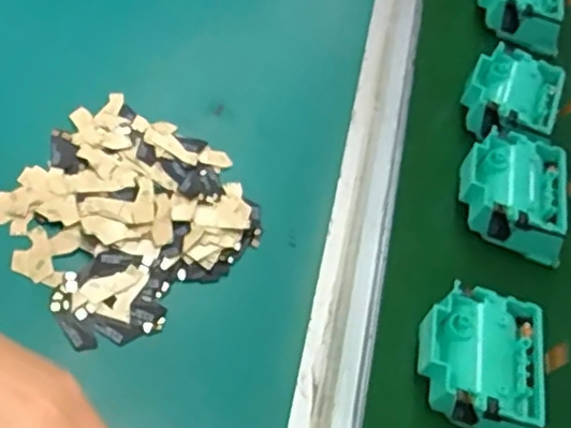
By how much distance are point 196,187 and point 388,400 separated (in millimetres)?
178

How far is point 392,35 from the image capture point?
22.94 inches

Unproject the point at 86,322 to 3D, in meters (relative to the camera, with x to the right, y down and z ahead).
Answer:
(-0.115, 0.062, 0.381)

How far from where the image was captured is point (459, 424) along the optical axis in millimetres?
413

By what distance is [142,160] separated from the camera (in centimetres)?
44.8

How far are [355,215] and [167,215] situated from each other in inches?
5.20

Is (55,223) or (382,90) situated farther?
(382,90)

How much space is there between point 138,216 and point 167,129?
0.082 meters

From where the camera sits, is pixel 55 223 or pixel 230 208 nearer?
pixel 55 223

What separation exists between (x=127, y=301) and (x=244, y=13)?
1.637 ft

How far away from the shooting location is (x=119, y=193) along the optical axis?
42.0 cm

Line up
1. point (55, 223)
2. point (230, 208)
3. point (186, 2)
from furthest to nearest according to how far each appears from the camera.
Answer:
point (186, 2) > point (230, 208) > point (55, 223)

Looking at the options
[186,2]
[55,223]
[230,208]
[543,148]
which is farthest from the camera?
[186,2]

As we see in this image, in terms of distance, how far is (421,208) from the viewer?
1.759ft

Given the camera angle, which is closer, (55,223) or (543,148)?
(55,223)

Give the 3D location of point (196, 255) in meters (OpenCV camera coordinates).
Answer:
(-0.056, 0.026, 0.421)

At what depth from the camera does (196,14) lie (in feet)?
2.645

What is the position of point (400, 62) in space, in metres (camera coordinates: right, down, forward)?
(0.091, -0.124, 0.575)

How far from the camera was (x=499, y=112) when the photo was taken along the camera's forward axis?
526mm

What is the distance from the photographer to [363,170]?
1.644 feet

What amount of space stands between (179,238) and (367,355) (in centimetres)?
13.5

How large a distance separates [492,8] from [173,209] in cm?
36.3

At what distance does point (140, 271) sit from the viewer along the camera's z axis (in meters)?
0.404
